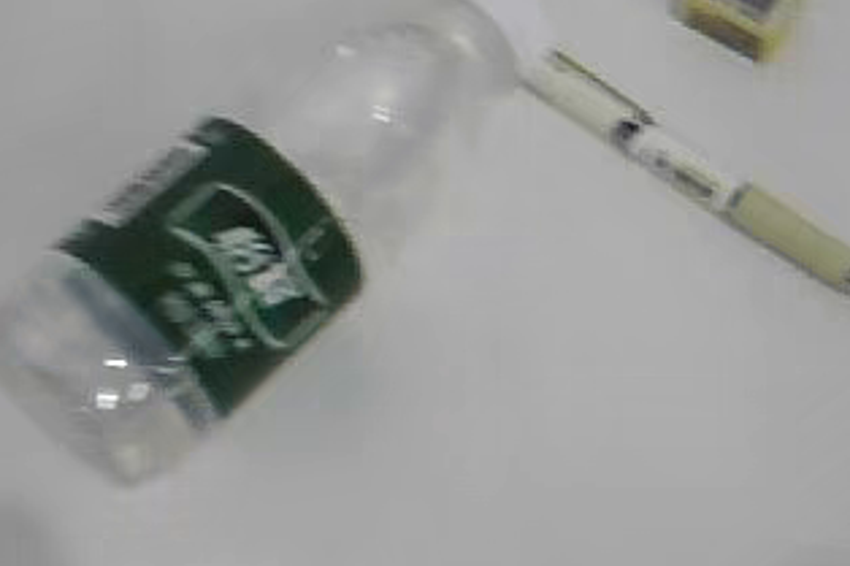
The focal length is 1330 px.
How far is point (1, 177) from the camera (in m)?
0.38
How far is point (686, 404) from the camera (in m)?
0.36
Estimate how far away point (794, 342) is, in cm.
37.5
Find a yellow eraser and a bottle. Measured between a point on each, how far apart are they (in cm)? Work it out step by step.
Yellow eraser: pixel (729, 1), depth ≈ 40.5 cm
Bottle: pixel (182, 293), depth ≈ 30.7 cm
Offset across the image ≈ 17.7 cm
Depth offset = 40.5 − 30.7 = 9.8 cm
Distance = √(offset across the image² + depth offset²) = √(17.7² + 9.8²) = 20.2 cm
